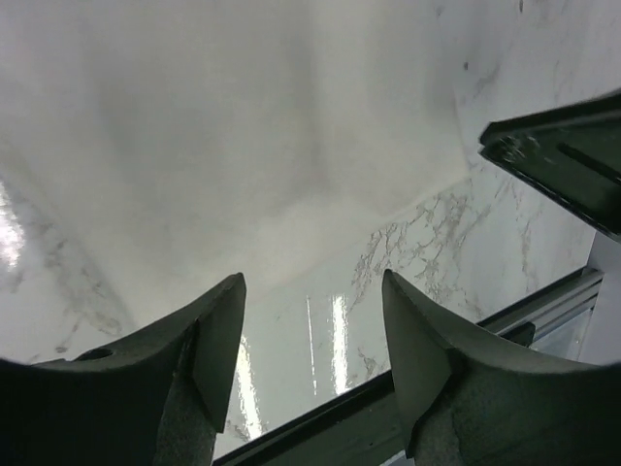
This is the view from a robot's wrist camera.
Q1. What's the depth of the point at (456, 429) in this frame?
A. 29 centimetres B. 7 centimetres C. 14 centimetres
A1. B

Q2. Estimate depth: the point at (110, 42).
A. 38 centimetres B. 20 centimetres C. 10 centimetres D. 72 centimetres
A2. B

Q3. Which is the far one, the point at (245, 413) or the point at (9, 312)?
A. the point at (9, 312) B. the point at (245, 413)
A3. B

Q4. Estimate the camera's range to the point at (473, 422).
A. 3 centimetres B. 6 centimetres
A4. B

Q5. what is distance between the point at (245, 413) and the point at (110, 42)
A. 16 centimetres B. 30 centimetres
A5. B

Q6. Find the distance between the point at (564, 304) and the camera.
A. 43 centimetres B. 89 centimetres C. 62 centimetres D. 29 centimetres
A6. C

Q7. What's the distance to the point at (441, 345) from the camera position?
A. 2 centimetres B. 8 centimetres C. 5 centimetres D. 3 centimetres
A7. B

